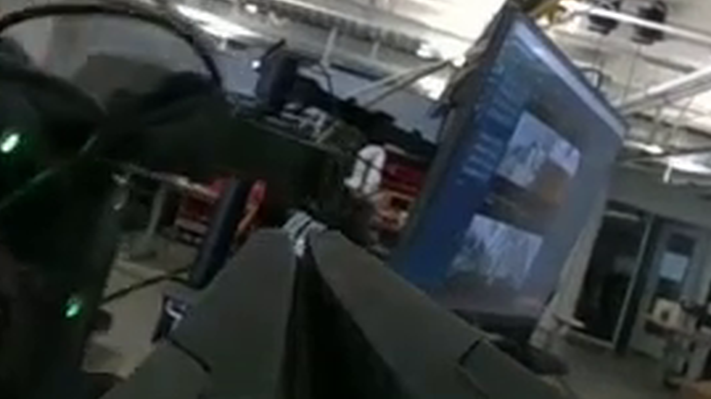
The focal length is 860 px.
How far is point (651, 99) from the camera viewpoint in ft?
16.874

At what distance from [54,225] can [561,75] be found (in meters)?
1.025

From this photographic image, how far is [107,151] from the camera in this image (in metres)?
0.391

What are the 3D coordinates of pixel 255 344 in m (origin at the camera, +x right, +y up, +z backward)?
(-0.009, -0.012, -0.073)

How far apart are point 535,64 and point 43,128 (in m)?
0.931

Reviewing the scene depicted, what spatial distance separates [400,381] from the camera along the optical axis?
0.070m

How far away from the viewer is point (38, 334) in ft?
1.199

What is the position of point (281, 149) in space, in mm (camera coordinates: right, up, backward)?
(-46, 31, -518)

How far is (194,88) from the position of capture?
1.392 feet

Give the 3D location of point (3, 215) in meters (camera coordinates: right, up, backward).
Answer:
(-0.155, -0.008, -0.361)

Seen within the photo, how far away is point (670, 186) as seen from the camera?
210.68 inches

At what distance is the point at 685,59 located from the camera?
5.072 m

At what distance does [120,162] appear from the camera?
399 mm

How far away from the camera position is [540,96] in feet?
4.112
